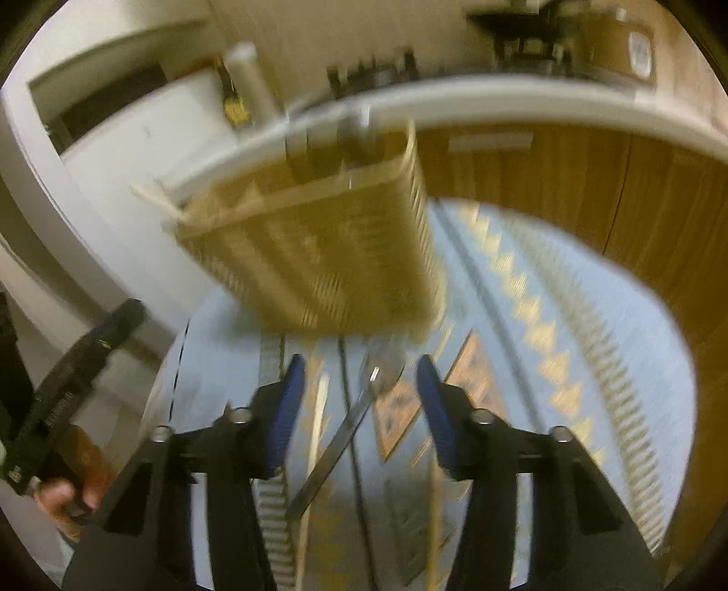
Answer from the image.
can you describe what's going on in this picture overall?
it's a slightly blurry kitchen view from a gripper camera, looking over a surface with a blue patterned covering. a tan bin sits tilted in the frame, with a dark-handled utensil and some thin light sticks lying in front of it. there's a pale counter with wooden cupboards behind, and a hand and another dark device show at the left edge.
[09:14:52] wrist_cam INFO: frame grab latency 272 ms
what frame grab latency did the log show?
272 ms
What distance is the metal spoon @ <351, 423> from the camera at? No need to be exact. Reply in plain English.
The camera sees the metal spoon @ <351, 423> at a depth of 8 inches.
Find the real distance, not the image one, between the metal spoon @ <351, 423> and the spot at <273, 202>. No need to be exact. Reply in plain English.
The distance from the metal spoon @ <351, 423> to the spot at <273, 202> is 6 inches.
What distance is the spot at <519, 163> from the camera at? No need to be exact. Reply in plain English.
Relative to the camera, the spot at <519, 163> sits at a depth of 15 inches.
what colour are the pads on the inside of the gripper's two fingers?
the pads are dark blue.
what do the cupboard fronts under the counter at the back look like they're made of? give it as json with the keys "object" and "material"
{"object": "cupboard fronts", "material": "wood or wood-effect panel"}
